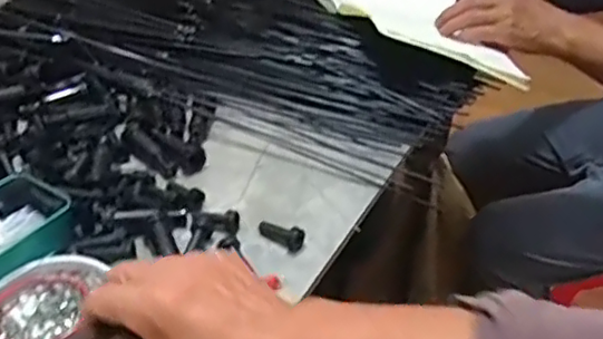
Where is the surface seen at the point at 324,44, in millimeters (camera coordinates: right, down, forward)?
(27, -144, 783)

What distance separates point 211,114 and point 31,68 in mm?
187

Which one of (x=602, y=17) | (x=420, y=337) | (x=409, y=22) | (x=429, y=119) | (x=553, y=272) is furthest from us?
(x=602, y=17)

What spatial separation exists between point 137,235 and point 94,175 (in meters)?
0.085

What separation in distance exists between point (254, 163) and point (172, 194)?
0.096 metres

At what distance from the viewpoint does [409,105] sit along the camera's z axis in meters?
0.715

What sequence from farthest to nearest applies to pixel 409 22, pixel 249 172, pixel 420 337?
1. pixel 409 22
2. pixel 249 172
3. pixel 420 337

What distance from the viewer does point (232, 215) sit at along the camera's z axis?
56.7 cm

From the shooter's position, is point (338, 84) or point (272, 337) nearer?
point (272, 337)

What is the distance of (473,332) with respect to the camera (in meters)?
0.352

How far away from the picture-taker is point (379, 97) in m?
0.730

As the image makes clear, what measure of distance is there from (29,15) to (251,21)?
0.871ft

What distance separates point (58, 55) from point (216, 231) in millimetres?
319

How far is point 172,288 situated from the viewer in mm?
367

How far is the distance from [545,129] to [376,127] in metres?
0.683

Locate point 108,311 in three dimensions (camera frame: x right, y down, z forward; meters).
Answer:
(-0.102, 0.075, 0.373)

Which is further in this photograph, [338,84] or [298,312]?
[338,84]

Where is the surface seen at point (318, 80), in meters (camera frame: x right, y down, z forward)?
(0.019, -0.098, 0.757)

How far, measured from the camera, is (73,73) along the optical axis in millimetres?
755

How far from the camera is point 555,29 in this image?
84.0 centimetres

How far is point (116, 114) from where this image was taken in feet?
2.319

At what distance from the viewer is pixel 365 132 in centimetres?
70.4

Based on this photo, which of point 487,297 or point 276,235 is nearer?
point 487,297
